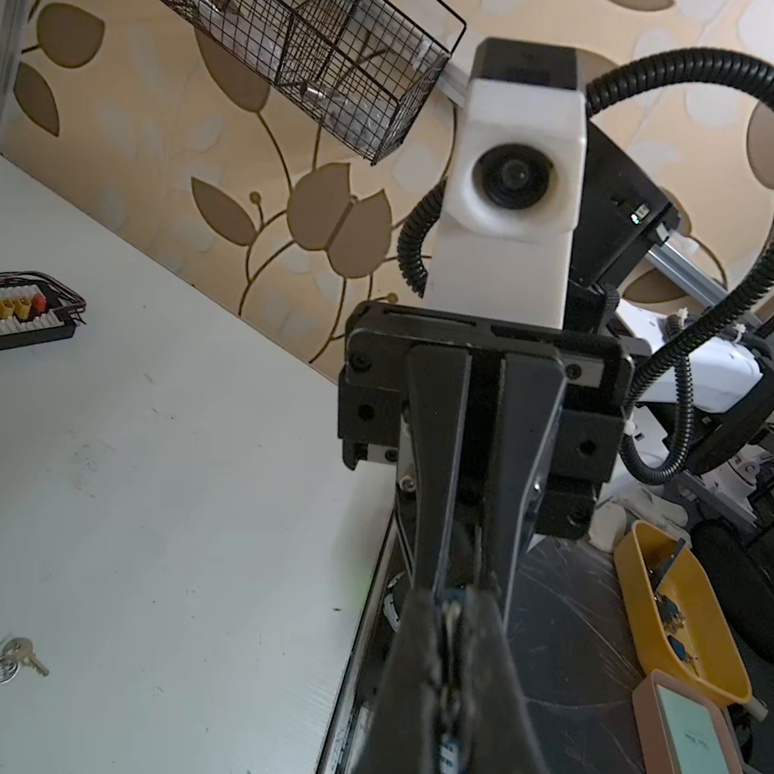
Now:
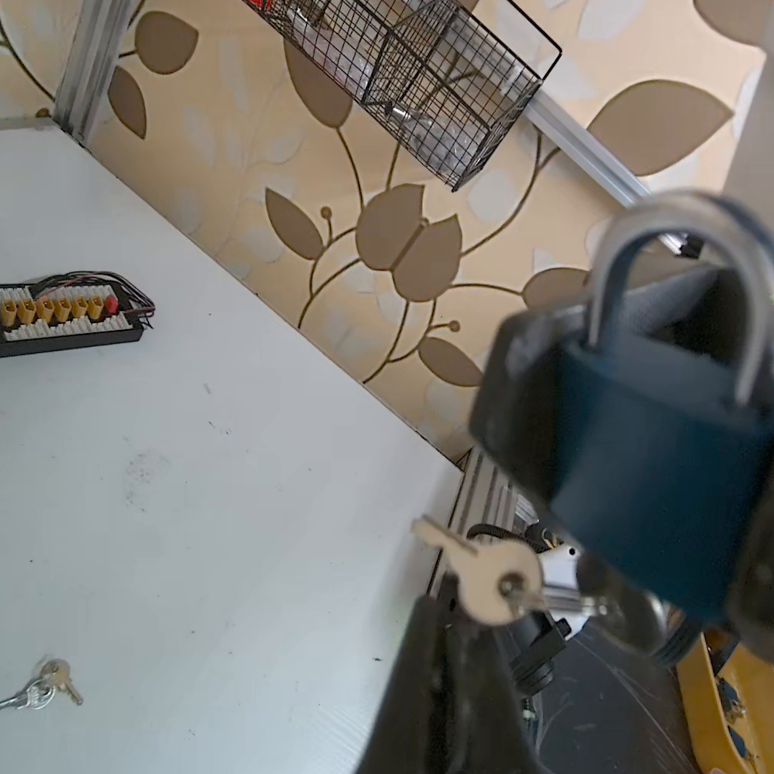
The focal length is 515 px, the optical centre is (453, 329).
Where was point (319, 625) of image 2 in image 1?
[278, 584]
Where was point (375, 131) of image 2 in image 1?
[294, 112]
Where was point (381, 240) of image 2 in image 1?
[312, 220]
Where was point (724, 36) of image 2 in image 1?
[612, 2]
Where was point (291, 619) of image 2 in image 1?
[251, 581]
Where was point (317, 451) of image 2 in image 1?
[265, 428]
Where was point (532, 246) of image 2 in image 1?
hidden
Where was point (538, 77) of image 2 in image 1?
[447, 50]
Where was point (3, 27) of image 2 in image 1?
out of view
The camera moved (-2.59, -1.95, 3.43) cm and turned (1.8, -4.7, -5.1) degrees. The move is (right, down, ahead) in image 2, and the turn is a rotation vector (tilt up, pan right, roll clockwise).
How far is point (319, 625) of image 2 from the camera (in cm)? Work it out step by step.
In image 1: (278, 584)
Lens distortion: small, but non-square pixels can throw off triangulation
Depth ~ 46.5 cm
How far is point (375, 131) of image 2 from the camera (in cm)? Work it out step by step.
In image 1: (294, 112)
Lens distortion: small, but non-square pixels can throw off triangulation
Depth ~ 65.8 cm
